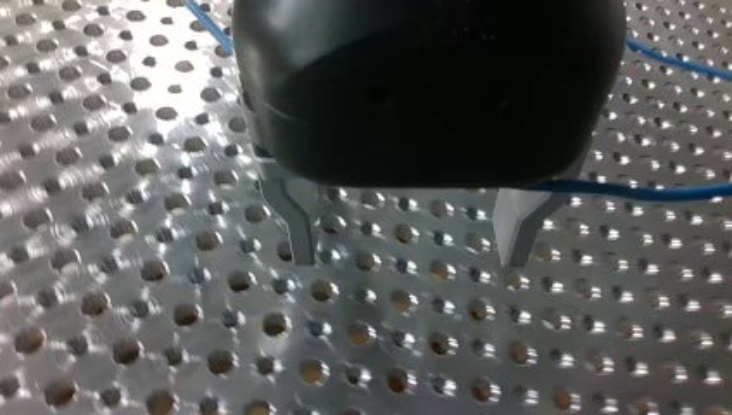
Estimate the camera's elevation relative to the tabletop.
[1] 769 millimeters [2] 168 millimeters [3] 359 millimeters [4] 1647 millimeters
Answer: 2
